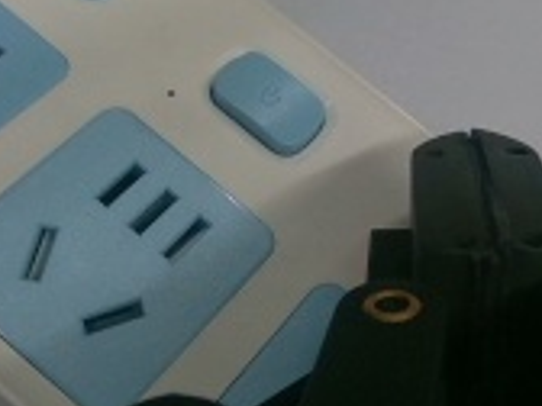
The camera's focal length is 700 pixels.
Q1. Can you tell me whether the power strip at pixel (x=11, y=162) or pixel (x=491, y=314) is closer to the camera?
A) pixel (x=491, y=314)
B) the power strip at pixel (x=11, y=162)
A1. A)

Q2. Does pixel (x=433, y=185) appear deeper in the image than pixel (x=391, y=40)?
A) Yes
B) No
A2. B)

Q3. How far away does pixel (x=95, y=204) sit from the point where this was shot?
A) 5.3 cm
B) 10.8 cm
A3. B)

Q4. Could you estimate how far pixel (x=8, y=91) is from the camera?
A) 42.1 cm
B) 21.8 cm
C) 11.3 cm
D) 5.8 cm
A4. C)

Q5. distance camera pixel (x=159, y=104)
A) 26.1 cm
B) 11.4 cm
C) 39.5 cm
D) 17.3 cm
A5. B)

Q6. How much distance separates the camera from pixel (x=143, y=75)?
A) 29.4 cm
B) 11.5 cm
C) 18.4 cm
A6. B)

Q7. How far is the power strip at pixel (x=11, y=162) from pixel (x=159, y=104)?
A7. 2.2 cm

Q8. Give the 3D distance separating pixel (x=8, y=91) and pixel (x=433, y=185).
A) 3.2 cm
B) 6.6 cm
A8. B)

